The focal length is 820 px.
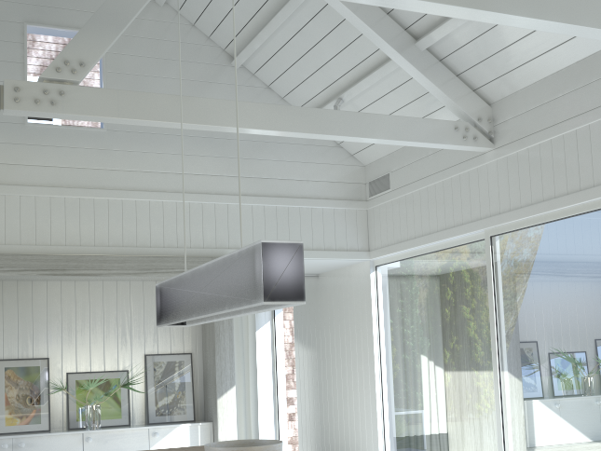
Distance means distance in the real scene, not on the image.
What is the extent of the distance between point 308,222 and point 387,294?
1.15m

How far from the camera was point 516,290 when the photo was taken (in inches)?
268

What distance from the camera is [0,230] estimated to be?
7.56 m

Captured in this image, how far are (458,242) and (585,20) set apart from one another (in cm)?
332

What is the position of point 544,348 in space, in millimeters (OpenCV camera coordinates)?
(1930, 970, 6465)

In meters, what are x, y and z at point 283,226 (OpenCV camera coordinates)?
(-0.18, 0.02, 8.72)

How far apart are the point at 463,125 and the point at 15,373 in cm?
470

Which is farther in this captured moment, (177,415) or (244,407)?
(244,407)

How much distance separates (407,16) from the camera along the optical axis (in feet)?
22.4

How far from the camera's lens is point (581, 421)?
238 inches

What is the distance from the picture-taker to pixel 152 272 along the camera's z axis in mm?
7974

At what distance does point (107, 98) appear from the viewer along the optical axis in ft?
19.0

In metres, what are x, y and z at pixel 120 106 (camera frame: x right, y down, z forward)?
(-1.26, -0.83, 5.83)

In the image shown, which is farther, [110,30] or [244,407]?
[244,407]

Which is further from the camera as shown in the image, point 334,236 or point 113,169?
point 334,236

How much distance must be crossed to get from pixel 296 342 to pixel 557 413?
4979mm

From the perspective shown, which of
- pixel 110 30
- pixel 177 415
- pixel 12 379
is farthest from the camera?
pixel 177 415

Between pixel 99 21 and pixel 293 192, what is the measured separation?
11.2 ft

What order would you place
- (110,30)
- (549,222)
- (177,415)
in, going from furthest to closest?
(177,415) > (549,222) > (110,30)

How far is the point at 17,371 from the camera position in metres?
7.71

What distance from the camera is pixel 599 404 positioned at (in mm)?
5903

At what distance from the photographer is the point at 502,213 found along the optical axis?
696 centimetres

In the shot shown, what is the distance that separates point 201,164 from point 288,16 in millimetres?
1794
